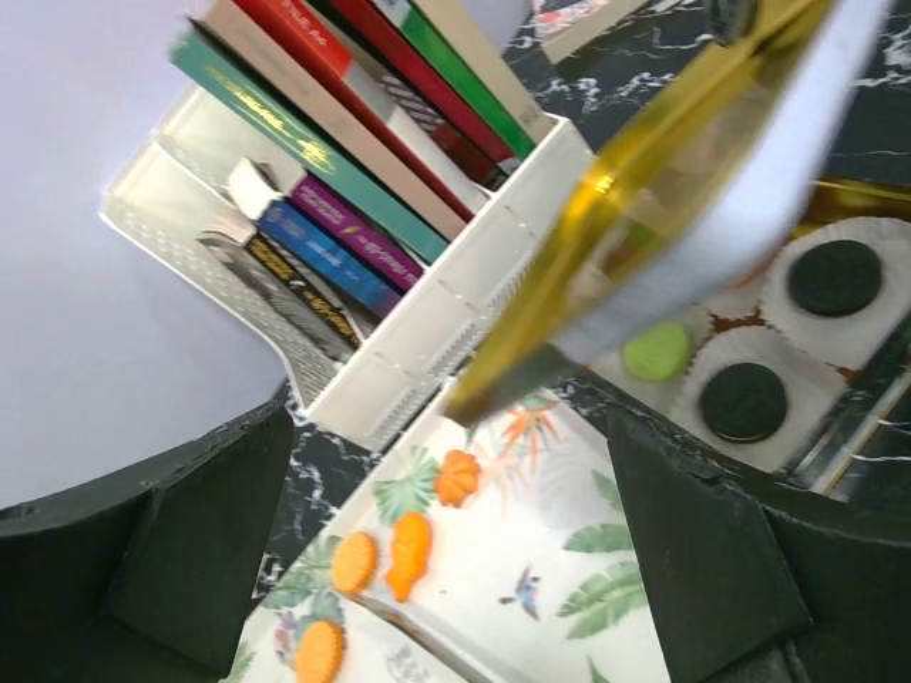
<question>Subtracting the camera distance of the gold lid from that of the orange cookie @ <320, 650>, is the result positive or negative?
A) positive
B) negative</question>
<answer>A)</answer>
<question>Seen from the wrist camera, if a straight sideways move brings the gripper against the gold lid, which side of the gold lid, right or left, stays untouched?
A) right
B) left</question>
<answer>A)</answer>
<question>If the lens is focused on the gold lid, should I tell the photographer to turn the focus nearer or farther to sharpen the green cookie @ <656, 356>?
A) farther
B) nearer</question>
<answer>A)</answer>
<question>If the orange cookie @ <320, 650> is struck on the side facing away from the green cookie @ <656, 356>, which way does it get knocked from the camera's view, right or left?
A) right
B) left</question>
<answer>A)</answer>
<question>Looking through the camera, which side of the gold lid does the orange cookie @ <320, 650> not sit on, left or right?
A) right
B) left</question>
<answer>A)</answer>
